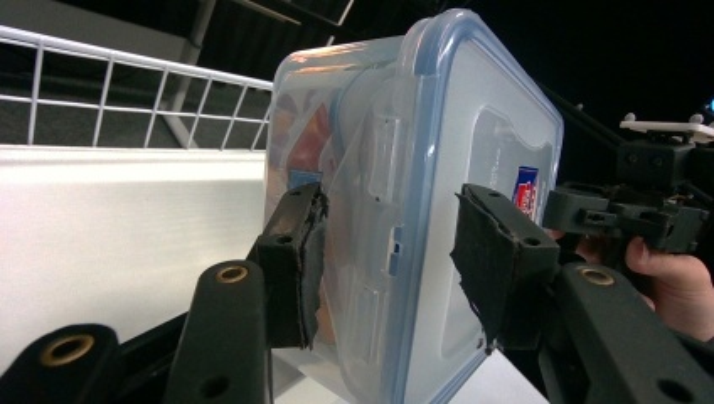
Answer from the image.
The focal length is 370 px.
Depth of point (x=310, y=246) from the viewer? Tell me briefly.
It's 8.4 centimeters away.
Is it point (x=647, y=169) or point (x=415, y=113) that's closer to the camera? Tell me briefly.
Closer: point (x=415, y=113)
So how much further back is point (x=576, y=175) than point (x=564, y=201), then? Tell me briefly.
Estimated 93.2 centimeters.
